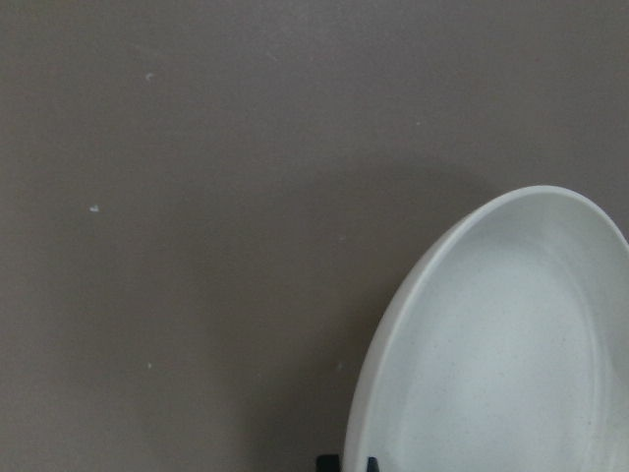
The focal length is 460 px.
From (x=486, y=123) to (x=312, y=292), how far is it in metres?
0.12

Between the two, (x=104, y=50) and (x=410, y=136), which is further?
(x=410, y=136)

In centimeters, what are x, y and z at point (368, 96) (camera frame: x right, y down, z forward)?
(2.2, -6.0, 19.3)

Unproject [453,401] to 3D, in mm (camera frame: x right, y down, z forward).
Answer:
(59, 69, 194)

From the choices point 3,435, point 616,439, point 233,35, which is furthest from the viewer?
point 616,439

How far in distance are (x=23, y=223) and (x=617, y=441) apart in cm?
29.2

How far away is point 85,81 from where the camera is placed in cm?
15.1

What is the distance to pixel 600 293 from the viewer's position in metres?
0.23

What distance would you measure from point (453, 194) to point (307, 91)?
8.3cm

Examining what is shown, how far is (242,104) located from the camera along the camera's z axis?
172 mm

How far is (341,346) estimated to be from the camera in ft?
0.62

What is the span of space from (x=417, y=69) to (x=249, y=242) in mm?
108

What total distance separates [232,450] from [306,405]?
33 mm

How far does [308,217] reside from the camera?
0.601 feet

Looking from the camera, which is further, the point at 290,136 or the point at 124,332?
the point at 290,136

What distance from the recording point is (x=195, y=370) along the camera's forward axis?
0.547 feet

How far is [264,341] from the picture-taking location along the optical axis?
17.7cm

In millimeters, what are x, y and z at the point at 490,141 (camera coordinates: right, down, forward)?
(85, -47, 220)

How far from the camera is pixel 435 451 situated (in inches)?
7.42

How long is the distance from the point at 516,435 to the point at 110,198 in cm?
20.3

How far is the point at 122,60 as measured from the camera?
15.5 centimetres

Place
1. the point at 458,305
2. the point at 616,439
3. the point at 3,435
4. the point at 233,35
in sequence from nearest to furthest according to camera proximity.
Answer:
the point at 3,435 → the point at 233,35 → the point at 458,305 → the point at 616,439
